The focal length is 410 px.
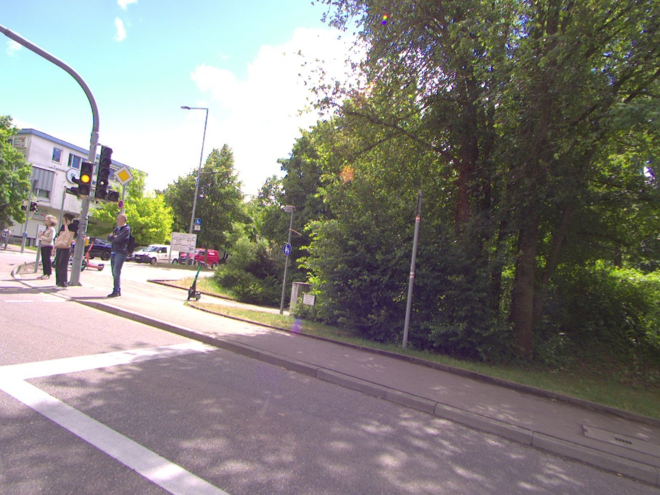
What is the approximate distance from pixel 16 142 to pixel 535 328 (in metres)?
46.3

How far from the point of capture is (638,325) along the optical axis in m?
10.5

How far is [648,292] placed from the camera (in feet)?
36.8

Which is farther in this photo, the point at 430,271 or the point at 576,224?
the point at 576,224

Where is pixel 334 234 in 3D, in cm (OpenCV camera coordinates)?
(9, -28, 946)

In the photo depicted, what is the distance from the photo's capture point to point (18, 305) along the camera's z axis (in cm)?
726

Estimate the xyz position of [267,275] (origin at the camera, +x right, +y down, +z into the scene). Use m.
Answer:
(-3.42, 1.47, 22.10)

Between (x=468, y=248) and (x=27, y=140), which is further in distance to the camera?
(x=27, y=140)

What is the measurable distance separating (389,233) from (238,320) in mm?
3801

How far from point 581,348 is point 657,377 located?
1.56 metres

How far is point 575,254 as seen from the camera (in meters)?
11.1

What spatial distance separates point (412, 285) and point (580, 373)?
389cm

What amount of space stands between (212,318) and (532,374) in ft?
20.9

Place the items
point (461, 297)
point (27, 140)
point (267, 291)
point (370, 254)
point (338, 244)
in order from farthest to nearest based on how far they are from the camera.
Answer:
point (27, 140)
point (267, 291)
point (338, 244)
point (370, 254)
point (461, 297)

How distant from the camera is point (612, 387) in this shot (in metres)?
7.78

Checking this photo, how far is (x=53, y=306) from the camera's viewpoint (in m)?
7.68

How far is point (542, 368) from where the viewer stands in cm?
888

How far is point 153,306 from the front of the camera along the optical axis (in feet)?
30.4

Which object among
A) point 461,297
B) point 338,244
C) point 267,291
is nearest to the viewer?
point 461,297

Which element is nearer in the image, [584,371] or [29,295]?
[29,295]

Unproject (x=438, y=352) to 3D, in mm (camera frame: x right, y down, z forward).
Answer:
(2259, 2130, 8798)

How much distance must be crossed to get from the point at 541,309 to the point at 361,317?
4108 mm

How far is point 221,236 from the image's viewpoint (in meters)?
26.8
